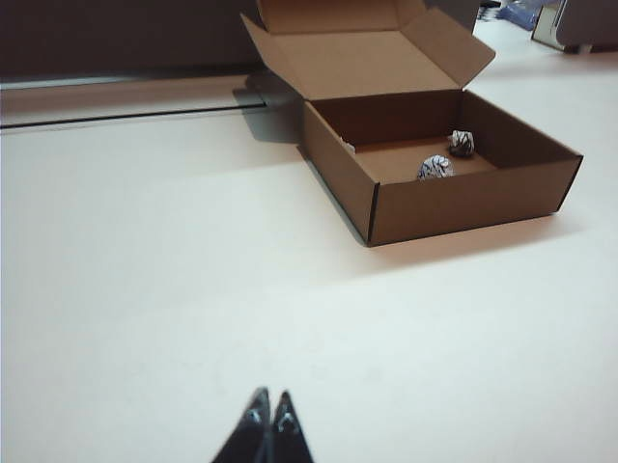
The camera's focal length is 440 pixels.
[request] Farther one, pixel (x=340, y=405) or pixel (x=306, y=319)?
[reply] Pixel (x=306, y=319).
[request] Estimate, in the real 3D scene, the distance from pixel (x=376, y=340) to pixel (x=76, y=440). A rough figure will do.
[reply] ~0.18 m.
[request] Give the depth of pixel (x=76, y=440) relative to the camera. A rough figure will do.
[reply] ~0.23 m.
[request] Please tell me the depth of pixel (x=550, y=319) as seen from the camera. A rough figure will do.
[reply] ~0.32 m.
[request] Distance between pixel (x=345, y=146) and pixel (x=550, y=319) please
A rough figure will do.
[reply] ~0.21 m.
